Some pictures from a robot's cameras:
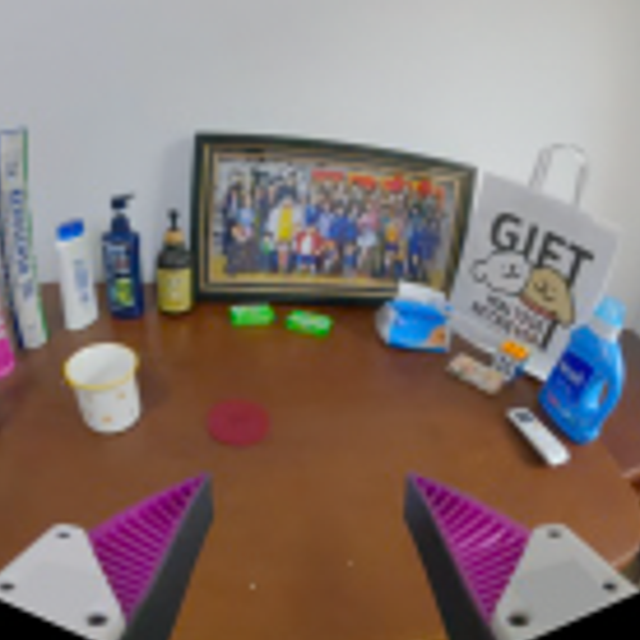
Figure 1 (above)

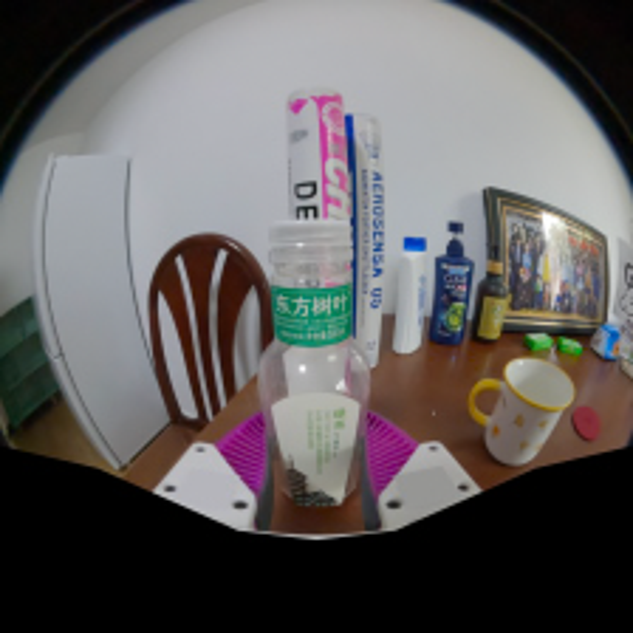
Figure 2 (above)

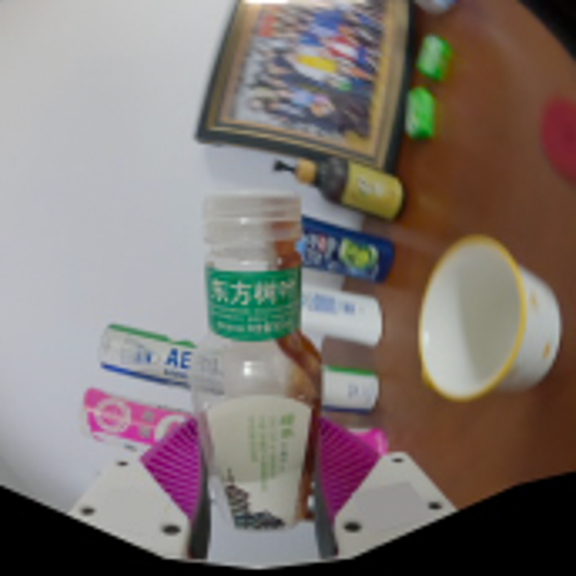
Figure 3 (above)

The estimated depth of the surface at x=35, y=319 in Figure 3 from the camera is 58.3 centimeters.
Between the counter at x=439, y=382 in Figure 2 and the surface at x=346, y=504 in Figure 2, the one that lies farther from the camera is the counter at x=439, y=382 in Figure 2.
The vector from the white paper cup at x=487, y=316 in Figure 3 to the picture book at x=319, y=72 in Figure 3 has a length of 45.7 centimeters.
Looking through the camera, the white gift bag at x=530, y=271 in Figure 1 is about 69.0 centimeters away.
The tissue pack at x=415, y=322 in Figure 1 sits 75.1 centimeters from the camera.
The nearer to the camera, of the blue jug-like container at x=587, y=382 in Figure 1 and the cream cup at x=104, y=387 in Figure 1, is the cream cup.
